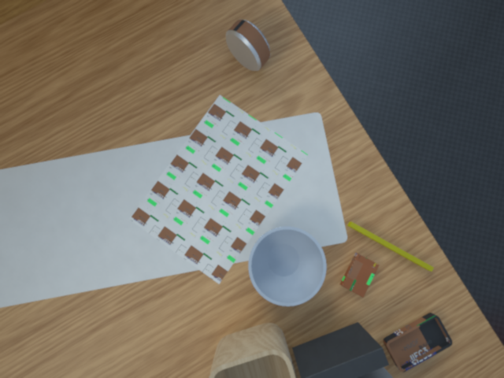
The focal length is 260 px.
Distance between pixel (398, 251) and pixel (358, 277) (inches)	3 inches
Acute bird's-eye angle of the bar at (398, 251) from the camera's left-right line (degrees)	29°
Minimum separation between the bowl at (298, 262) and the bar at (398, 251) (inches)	3 inches
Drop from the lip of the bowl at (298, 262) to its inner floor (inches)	2 inches
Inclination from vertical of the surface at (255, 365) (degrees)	90°
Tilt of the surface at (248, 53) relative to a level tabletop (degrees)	89°
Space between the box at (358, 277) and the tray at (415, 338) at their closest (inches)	3 inches
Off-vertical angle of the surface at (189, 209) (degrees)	90°
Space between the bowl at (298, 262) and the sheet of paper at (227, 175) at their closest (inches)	1 inch
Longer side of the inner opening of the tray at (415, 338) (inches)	4 inches
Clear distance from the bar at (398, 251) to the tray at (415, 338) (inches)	3 inches
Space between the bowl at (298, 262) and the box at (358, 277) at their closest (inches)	2 inches
